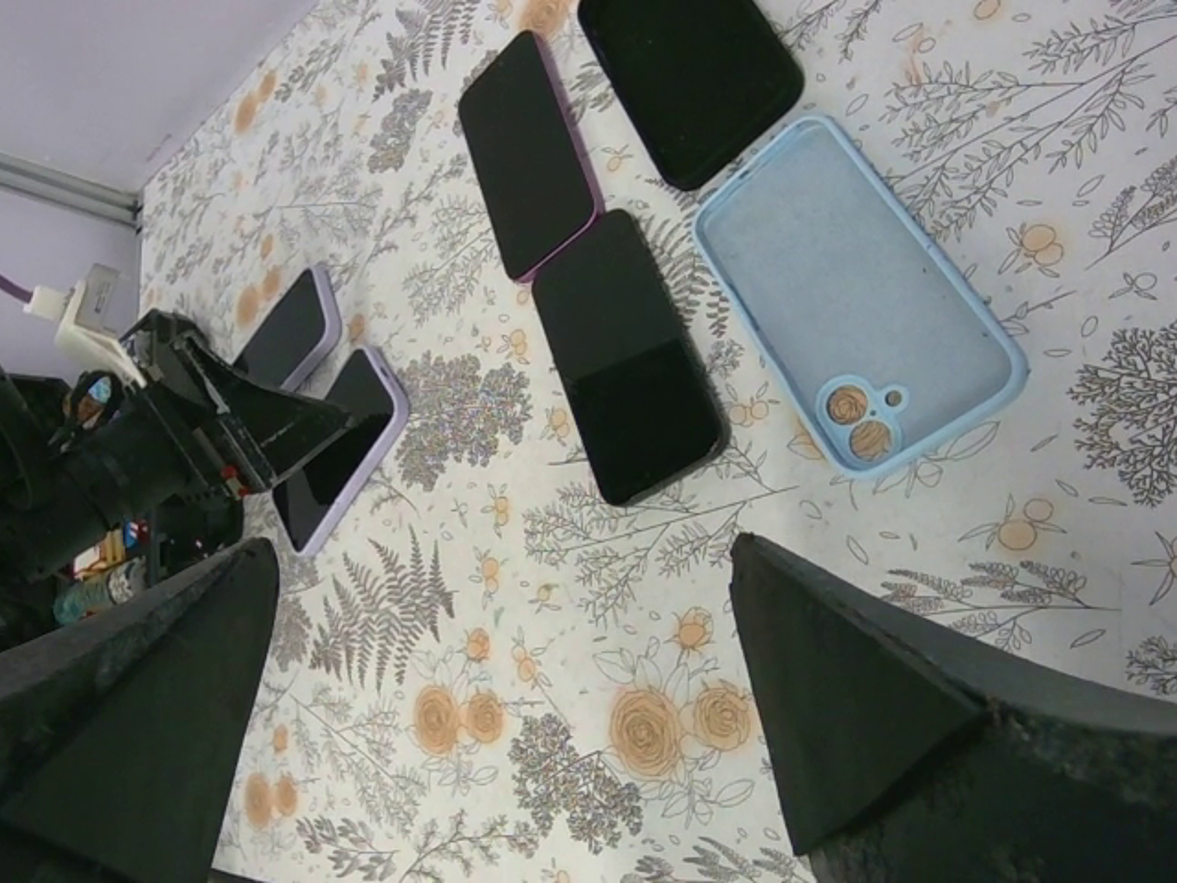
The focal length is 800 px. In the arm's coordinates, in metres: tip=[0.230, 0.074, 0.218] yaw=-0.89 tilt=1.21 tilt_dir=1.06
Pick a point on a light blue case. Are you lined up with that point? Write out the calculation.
Light blue case: at (891, 350)
Spot straight below the gripper: (904, 567)
Error right in the picture ~ 0.004 m
Error up in the picture ~ 0.084 m
Picture right, in the arm's axes = (cos(yaw), sin(yaw)) = (cos(-0.89), sin(-0.89)) = (0.629, -0.777)
Picture up, in the arm's axes = (-sin(yaw), cos(yaw)) = (0.777, 0.629)
Move = error right * picture right + error up * picture up = 0.004 * (0.629, -0.777) + 0.084 * (0.777, 0.629) = (0.068, 0.050) m
New position = tip + move = (0.230, 0.074) + (0.068, 0.050) = (0.298, 0.124) m
Distance to move = sqrt(0.068**2 + 0.050**2) = 0.084 m
Lined up (within 0.02 m)? 0.084 >= 0.02, so no
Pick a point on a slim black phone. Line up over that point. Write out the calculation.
Slim black phone: at (637, 385)
Spot straight below the gripper: (904, 567)
Error right in the picture ~ -0.112 m
Error up in the picture ~ 0.091 m
Picture right, in the arm's axes = (cos(yaw), sin(yaw)) = (cos(-0.89), sin(-0.89)) = (0.629, -0.777)
Picture up, in the arm's axes = (-sin(yaw), cos(yaw)) = (0.777, 0.629)
Move = error right * picture right + error up * picture up = -0.112 * (0.629, -0.777) + 0.091 * (0.777, 0.629) = (0.000, 0.144) m
New position = tip + move = (0.230, 0.074) + (0.000, 0.144) = (0.230, 0.218) m
Distance to move = sqrt(0.000**2 + 0.144**2) = 0.144 m
Lined up already (within 0.02 m)? 0.144 >= 0.02, so no
